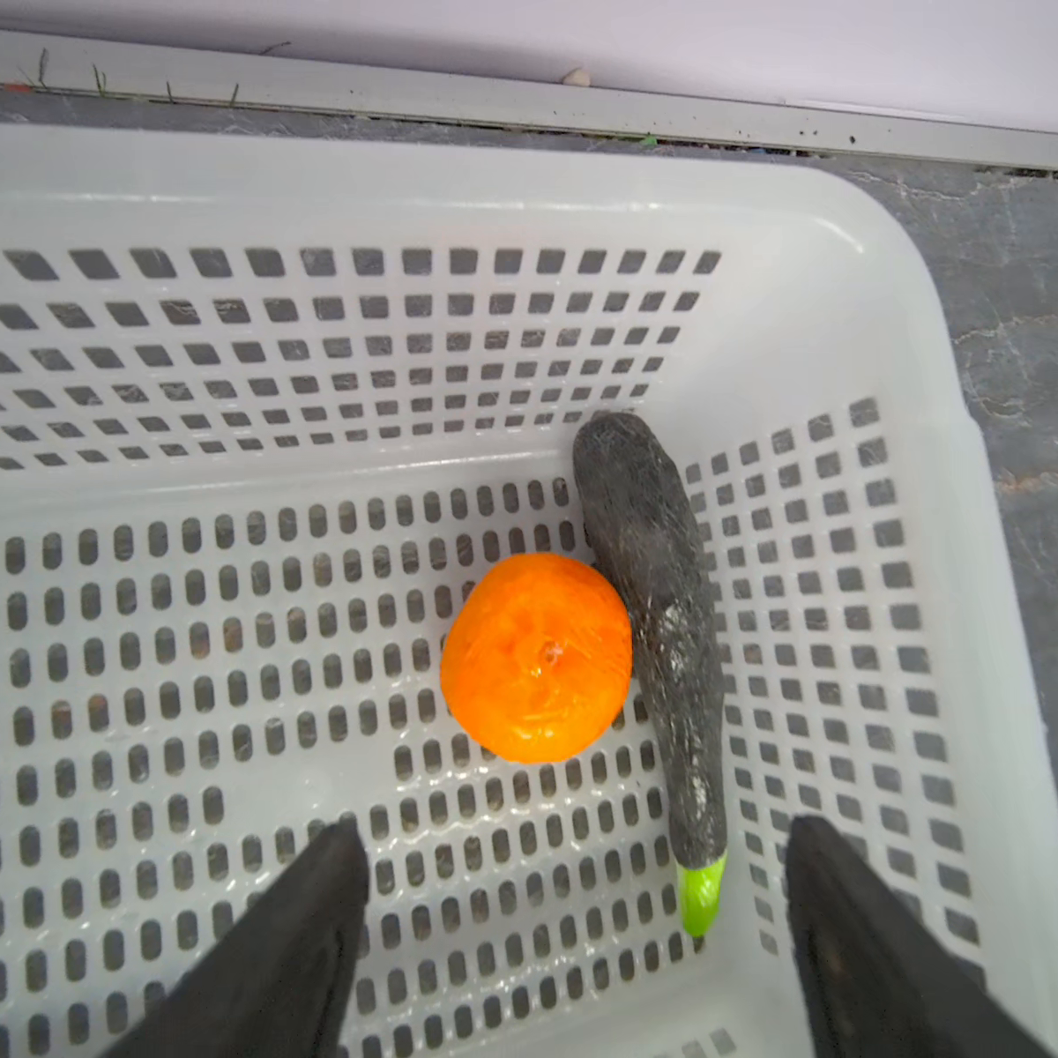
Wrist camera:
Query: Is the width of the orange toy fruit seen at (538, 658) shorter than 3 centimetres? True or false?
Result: False
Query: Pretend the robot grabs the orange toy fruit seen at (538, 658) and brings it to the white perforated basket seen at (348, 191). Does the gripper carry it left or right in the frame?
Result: Left
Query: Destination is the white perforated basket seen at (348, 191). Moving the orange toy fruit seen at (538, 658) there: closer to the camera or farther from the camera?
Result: Closer
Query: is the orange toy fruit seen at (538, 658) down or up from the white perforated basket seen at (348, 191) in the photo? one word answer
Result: Down
